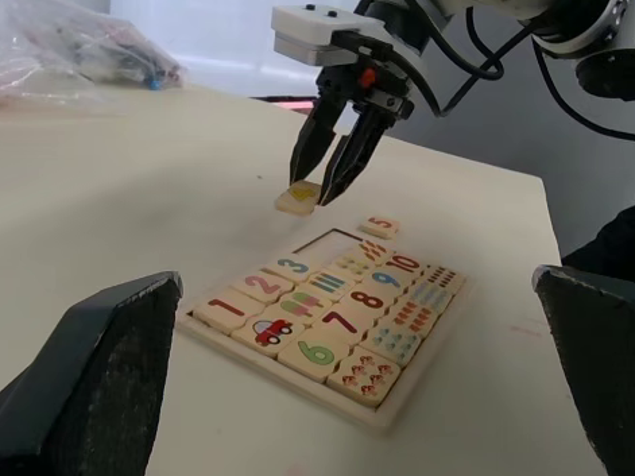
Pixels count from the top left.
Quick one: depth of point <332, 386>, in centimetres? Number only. 25.8
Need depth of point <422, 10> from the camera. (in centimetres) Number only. 35.4
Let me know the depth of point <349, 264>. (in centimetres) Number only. 37.9
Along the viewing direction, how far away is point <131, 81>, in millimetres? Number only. 768
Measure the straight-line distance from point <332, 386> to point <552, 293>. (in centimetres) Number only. 17.5
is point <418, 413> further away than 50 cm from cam No
